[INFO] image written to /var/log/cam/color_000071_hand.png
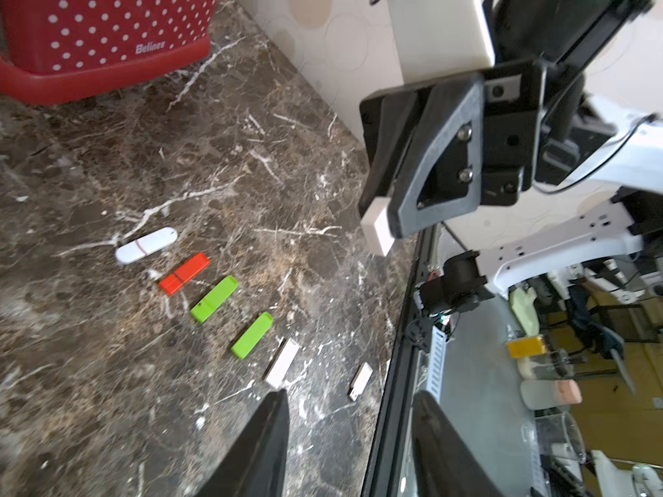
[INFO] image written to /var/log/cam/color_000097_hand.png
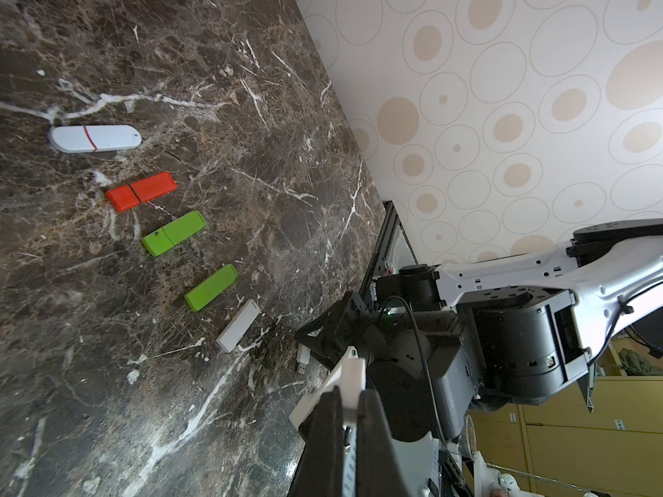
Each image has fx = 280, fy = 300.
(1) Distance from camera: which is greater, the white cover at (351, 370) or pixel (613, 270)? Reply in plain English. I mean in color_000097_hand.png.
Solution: Pixel (613, 270).
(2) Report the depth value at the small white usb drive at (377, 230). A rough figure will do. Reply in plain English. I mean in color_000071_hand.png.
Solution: 0.11 m from the camera.
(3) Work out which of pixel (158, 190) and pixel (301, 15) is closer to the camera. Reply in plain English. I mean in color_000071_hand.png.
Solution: pixel (158, 190)
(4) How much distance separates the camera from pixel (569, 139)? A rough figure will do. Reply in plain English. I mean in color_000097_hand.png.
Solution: Roughly 0.58 m from the viewpoint.
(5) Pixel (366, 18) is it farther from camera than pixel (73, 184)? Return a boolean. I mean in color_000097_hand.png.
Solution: true
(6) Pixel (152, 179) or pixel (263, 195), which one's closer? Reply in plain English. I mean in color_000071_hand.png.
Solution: Should be pixel (152, 179).
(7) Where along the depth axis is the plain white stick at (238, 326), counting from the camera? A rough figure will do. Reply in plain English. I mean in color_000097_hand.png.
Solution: Roughly 0.30 m from the viewpoint.
